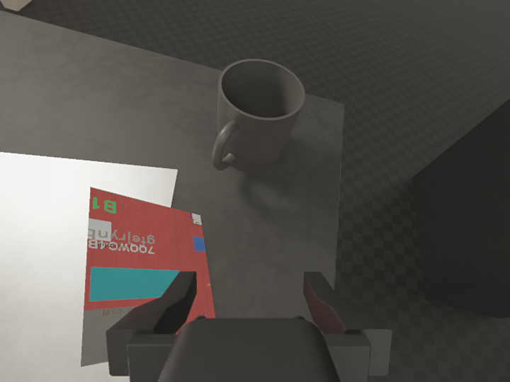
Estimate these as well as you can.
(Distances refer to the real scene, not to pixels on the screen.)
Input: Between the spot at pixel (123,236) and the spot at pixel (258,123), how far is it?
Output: 14.3 centimetres.
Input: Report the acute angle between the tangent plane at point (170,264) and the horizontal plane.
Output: 46 degrees.
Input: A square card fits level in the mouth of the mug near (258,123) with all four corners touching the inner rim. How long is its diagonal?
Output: 7.8 centimetres.
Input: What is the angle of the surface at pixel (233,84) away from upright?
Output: 1 degree.
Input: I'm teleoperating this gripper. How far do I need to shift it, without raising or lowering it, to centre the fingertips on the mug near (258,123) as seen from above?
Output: 18.2 centimetres.
